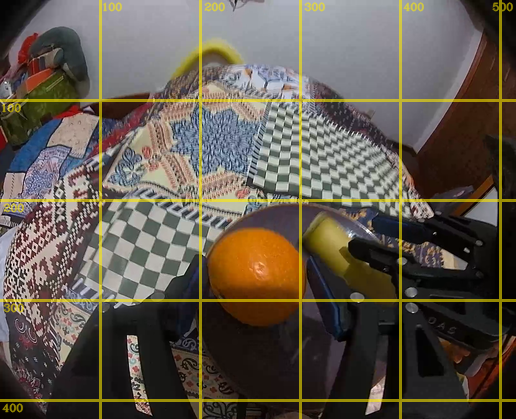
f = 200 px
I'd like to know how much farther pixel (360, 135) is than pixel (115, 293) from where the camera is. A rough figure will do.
24 centimeters.
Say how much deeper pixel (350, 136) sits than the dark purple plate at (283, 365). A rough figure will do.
23 centimeters.
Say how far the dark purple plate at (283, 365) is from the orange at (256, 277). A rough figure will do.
8 centimeters.
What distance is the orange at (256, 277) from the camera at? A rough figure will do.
10 centimeters.
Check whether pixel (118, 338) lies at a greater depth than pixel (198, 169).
Nope.
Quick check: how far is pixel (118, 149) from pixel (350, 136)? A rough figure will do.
39 centimeters.
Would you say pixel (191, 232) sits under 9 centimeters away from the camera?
Nope.
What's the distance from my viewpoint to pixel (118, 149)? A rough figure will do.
19 centimeters.
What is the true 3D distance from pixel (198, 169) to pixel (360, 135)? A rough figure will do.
32 centimeters.
